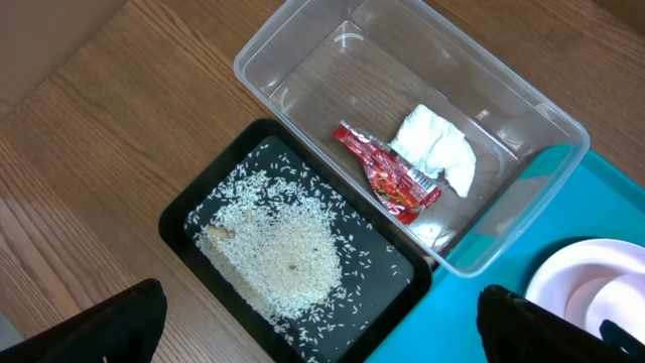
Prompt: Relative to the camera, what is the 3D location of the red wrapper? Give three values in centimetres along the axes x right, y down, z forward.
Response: (9.3, 1.0, 36.2)

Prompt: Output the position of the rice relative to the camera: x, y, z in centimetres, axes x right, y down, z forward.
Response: (-6.0, 8.9, 39.7)

